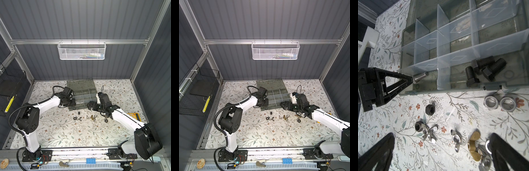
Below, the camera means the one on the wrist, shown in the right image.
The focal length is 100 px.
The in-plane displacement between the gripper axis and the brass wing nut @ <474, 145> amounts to 62 mm to the right and 93 mm down.
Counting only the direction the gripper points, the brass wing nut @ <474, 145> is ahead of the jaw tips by 50 mm.
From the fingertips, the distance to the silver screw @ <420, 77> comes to 209 mm.
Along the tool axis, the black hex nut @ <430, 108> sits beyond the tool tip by 127 mm.
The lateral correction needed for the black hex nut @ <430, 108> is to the left.
